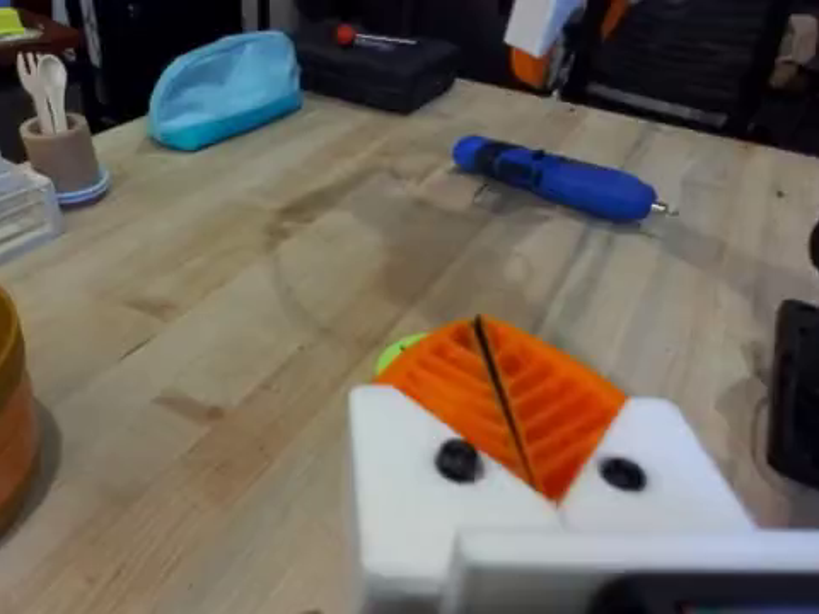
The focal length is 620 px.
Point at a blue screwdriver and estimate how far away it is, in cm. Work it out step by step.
Position in the image: (599, 190)
Edges: (453, 149), (673, 212)
Size in the image = √((673 − 453)² + (212 − 149)²) = 229 px
Physical size ≈ 22.8 cm
Depth = focal length × physical size ÷ size in the image = 620 × 22.8 ÷ 229 = 61.7 cm
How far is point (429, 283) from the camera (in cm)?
50.9
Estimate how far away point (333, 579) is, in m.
0.304
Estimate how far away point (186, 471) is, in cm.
35.1
